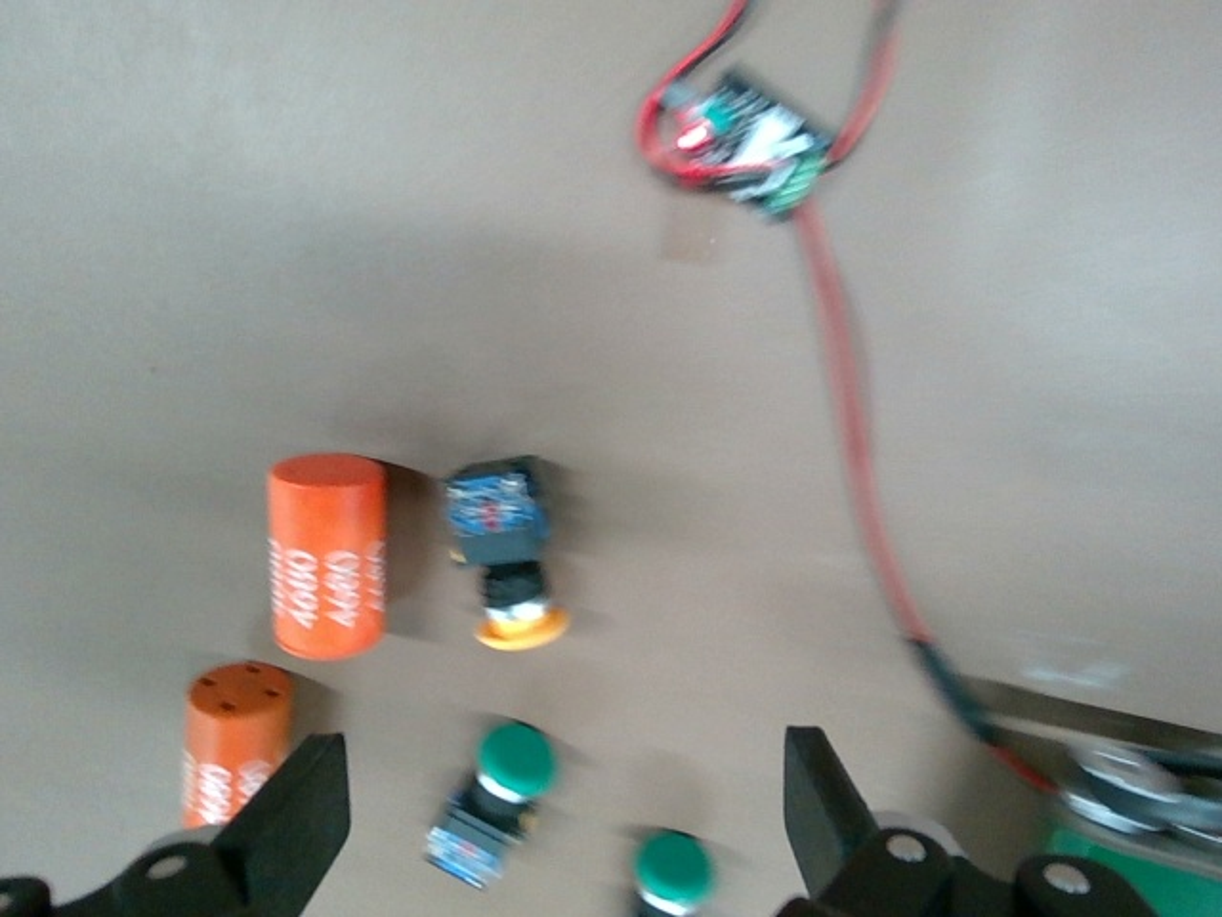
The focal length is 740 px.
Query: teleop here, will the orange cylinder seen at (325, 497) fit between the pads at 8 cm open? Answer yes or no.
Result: Yes
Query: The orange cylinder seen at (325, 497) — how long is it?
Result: Approx. 8.9 cm
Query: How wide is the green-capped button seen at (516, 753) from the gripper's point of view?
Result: Approx. 3.8 cm
